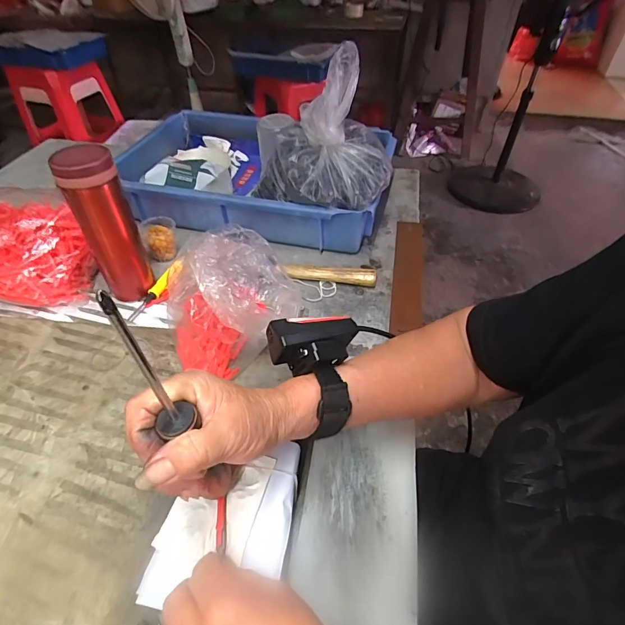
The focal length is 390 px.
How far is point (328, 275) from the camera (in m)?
0.53
